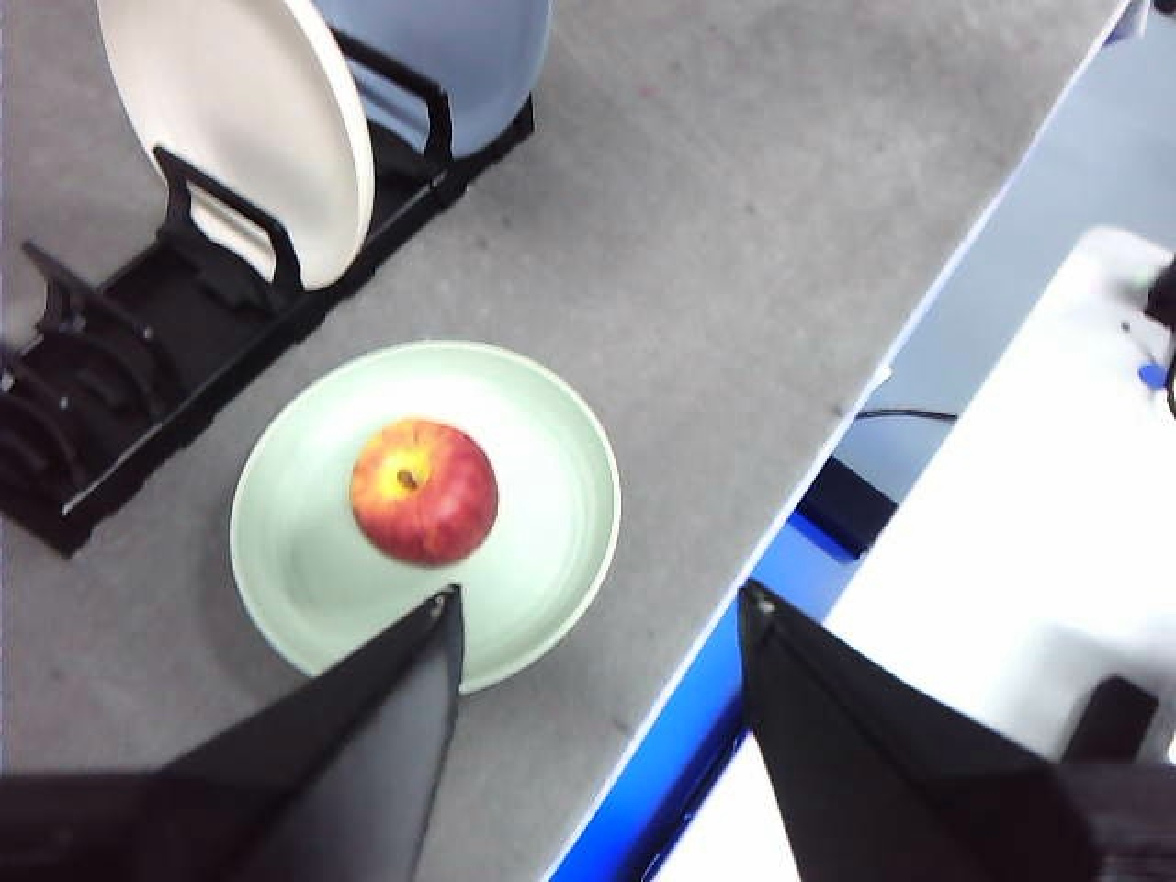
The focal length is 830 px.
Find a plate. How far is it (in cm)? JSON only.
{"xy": [320, 592], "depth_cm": 43.5}
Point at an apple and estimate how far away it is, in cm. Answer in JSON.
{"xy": [423, 478], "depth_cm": 39.2}
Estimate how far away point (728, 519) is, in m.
0.458
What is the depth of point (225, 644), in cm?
42.7
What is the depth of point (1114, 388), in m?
0.495
